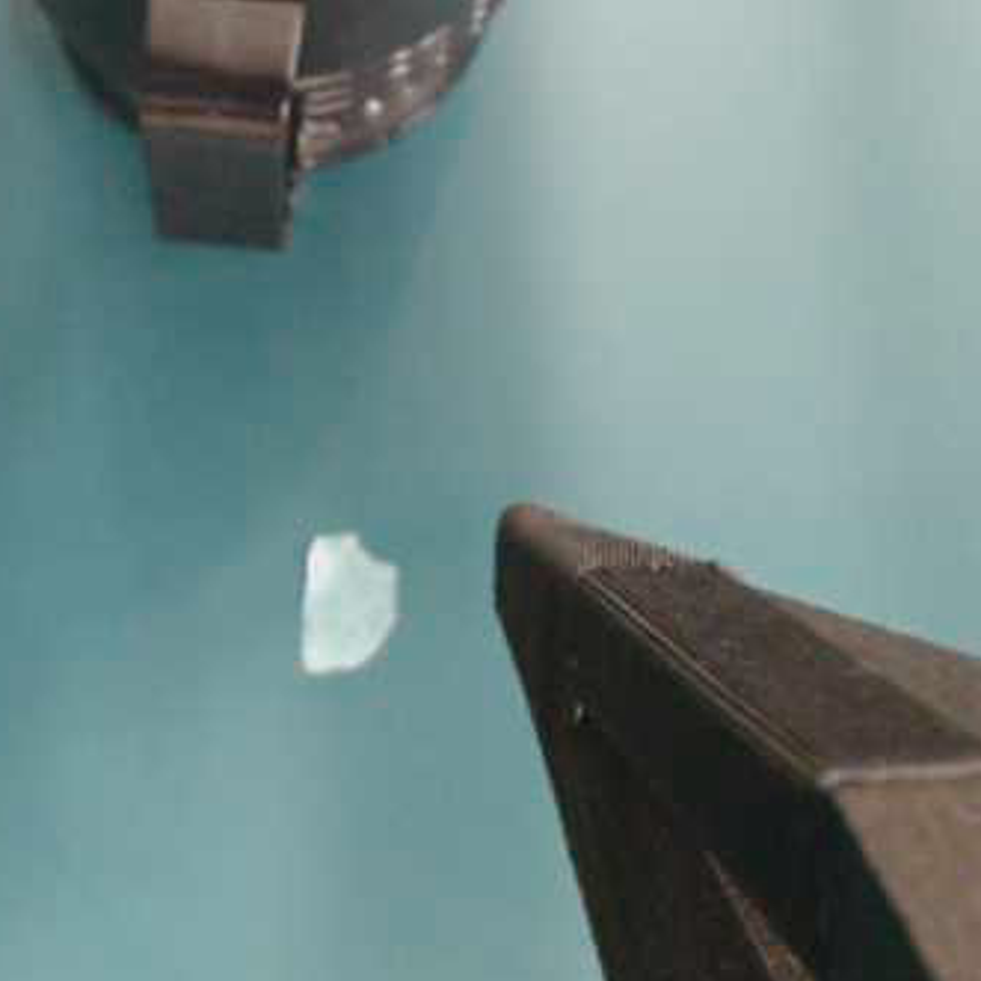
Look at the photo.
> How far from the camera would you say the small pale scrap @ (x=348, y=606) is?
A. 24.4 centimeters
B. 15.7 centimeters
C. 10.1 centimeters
A.
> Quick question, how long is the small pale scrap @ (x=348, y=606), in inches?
0.7 inches.
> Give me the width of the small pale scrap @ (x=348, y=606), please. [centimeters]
1.3 centimeters.
